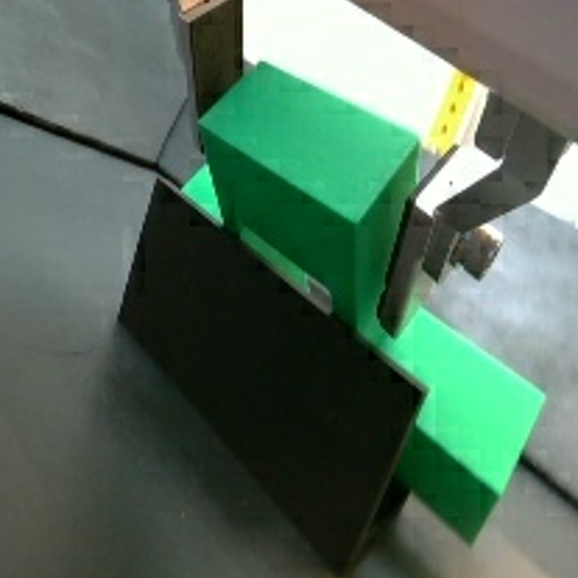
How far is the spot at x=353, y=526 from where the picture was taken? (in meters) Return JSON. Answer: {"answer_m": 0.126}
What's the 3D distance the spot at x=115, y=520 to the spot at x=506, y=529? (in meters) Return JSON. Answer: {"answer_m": 0.188}
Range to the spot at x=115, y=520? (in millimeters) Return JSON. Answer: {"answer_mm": 103}
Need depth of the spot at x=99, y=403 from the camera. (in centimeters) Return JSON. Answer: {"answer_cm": 13.3}
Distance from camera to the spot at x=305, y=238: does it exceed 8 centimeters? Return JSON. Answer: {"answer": true}
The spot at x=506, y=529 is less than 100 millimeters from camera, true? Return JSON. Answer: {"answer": false}
